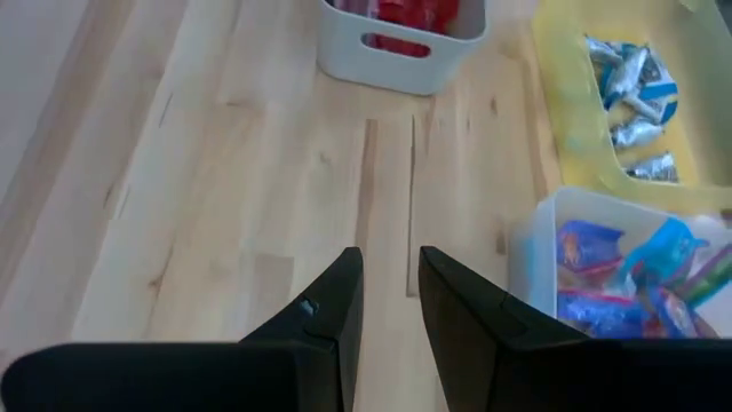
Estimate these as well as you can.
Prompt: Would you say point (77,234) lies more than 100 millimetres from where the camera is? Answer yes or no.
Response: Yes.

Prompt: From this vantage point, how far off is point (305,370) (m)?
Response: Roughly 0.035 metres.

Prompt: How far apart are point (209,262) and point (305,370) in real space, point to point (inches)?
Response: Roughly 10.1 inches.

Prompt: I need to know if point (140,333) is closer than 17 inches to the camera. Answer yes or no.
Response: Yes.

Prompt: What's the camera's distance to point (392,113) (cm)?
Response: Roughly 34.5 centimetres.

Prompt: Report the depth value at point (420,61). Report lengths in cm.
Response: Roughly 31.1 centimetres.

